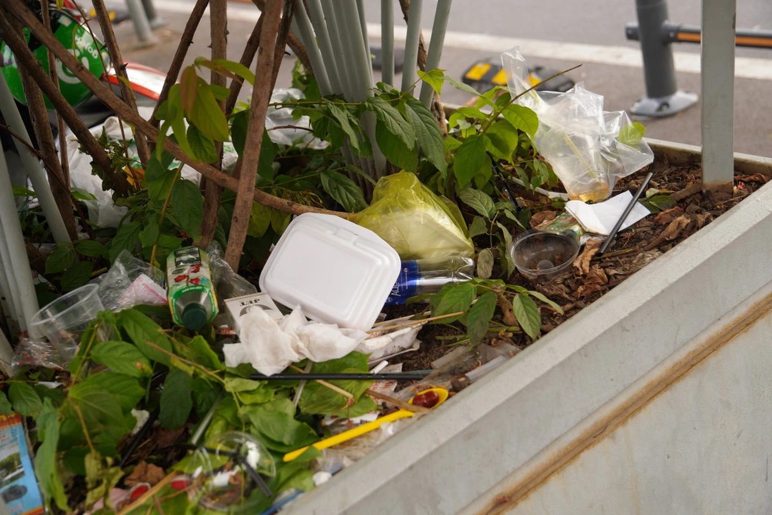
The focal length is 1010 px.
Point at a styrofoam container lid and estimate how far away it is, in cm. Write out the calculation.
Pixel: (331, 270)
Endpoints: (267, 258), (393, 286)
Size in the image = √((393 − 267)² + (286 − 258)²) = 129 px
Real size ≈ 15.1 cm
Distance = focal length × real size ÷ size in the image = 1010 × 15.1 ÷ 129 = 118.2 cm
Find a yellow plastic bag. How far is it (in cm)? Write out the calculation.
Pixel: (416, 219)
Endpoints: (373, 196), (473, 252)
Size in the image = √((473 − 373)² + (252 − 196)²) = 115 px
Real size ≈ 14.3 cm
Distance = focal length × real size ÷ size in the image = 1010 × 14.3 ÷ 115 = 125.6 cm
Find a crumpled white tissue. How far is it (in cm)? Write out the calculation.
Pixel: (289, 341)
Endpoints: (222, 347), (367, 335)
Size in the image = √((367 − 222)² + (347 − 335)²) = 145 px
Real size ≈ 15.6 cm
Distance = focal length × real size ÷ size in the image = 1010 × 15.6 ÷ 145 = 108.7 cm
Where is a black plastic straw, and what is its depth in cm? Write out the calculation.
Pixel: (340, 376)
Endpoints: (249, 376), (430, 371)
Size in the image = √((430 − 249)² + (376 − 371)²) = 181 px
Real size ≈ 19.4 cm
Distance = focal length × real size ÷ size in the image = 1010 × 19.4 ÷ 181 = 108.3 cm
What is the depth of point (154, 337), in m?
1.07
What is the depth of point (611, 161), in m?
1.35
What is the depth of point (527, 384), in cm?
102.9
